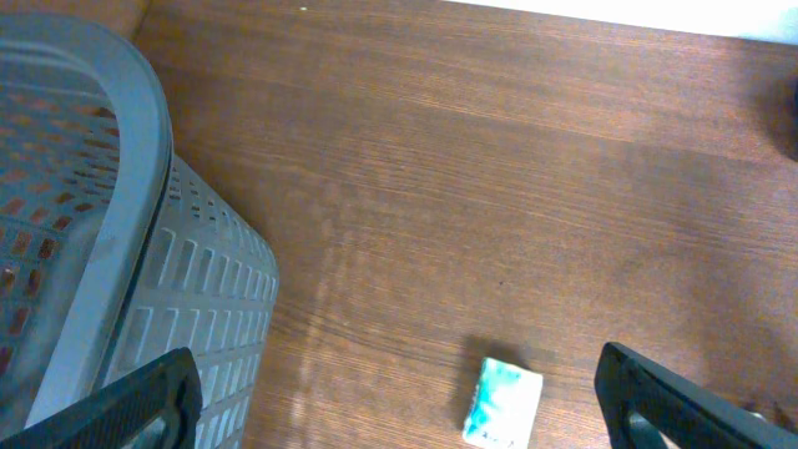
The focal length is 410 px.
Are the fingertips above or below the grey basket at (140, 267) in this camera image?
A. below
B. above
A. below
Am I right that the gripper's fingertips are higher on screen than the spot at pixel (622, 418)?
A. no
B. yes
B. yes
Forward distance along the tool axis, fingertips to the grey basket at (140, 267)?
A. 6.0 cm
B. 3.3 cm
A. 6.0 cm
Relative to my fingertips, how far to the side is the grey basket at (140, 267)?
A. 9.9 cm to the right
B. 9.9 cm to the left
B. 9.9 cm to the left
